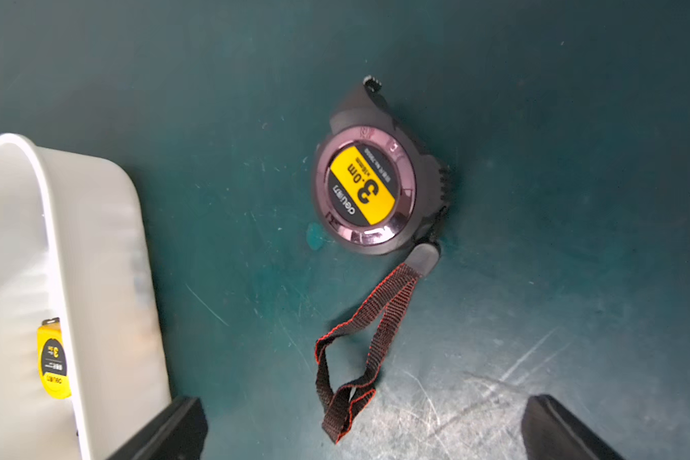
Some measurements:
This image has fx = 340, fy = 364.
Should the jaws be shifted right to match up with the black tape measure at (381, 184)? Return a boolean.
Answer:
true
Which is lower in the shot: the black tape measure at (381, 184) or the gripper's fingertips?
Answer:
the gripper's fingertips
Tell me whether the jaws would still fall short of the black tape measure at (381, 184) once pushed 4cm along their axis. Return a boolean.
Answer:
true
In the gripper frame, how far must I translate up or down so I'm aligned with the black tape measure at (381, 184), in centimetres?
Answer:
up: 3.6cm
